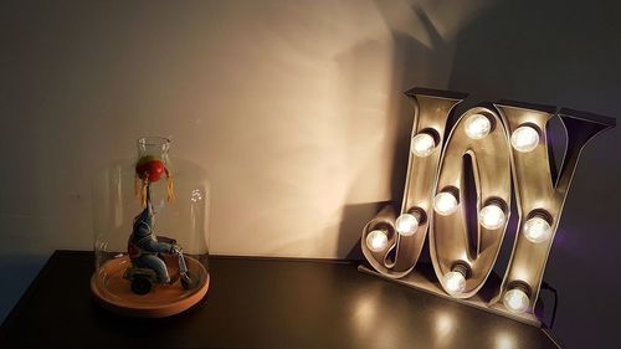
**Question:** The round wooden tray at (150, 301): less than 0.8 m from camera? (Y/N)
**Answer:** N.

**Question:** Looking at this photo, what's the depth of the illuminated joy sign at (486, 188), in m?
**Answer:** 1.165 m.

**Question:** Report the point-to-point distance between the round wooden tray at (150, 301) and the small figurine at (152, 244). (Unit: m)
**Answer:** 0.081 m.

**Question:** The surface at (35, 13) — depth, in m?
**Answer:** 1.117 m.

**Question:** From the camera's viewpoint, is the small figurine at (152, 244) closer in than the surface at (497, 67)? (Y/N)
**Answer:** Y.

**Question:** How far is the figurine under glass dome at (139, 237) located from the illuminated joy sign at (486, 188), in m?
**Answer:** 0.525 m.

